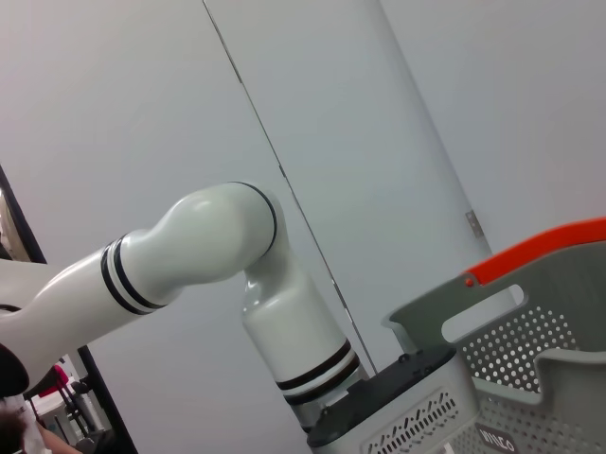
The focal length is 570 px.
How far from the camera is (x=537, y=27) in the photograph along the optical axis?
0.707 metres

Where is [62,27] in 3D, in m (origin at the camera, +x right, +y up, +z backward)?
(-0.406, 0.335, -0.954)

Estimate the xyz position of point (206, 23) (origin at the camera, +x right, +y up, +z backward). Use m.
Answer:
(-0.169, 0.345, -0.959)

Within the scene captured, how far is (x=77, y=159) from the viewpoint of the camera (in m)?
0.959

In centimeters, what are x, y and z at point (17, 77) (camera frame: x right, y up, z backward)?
(-48.0, 25.4, -95.5)

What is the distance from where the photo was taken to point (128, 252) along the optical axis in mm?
398

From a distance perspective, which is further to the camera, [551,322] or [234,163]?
[234,163]

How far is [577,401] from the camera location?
32.9 centimetres

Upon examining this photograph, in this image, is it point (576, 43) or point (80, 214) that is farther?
point (80, 214)

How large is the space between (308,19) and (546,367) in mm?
776

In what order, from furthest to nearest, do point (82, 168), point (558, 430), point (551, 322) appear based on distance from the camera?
1. point (82, 168)
2. point (551, 322)
3. point (558, 430)

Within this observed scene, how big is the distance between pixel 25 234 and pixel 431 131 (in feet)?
2.293

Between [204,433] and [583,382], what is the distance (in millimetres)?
768

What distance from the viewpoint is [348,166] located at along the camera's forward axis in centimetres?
96.9

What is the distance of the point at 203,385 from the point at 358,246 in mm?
350

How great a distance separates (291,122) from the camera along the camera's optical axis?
967 millimetres

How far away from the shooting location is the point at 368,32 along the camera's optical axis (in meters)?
0.967

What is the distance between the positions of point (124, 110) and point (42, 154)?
154 mm

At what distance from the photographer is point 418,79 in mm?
955

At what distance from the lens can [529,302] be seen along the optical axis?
2.132 feet

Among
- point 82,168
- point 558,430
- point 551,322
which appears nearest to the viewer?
point 558,430

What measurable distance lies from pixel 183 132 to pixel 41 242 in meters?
0.297
